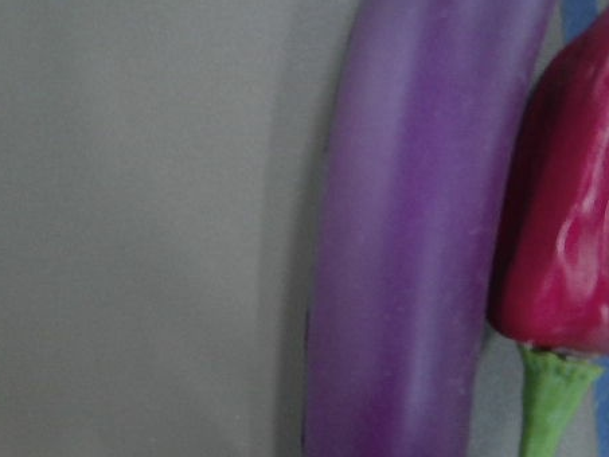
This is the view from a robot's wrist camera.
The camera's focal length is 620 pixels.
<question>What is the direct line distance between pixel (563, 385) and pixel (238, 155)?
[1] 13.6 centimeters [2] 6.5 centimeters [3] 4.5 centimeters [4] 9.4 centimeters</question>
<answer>4</answer>
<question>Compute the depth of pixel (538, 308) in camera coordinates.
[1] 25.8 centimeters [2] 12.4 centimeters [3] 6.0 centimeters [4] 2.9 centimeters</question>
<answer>2</answer>
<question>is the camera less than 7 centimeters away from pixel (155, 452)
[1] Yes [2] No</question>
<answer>2</answer>
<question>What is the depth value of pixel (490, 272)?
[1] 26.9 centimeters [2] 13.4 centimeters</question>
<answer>2</answer>
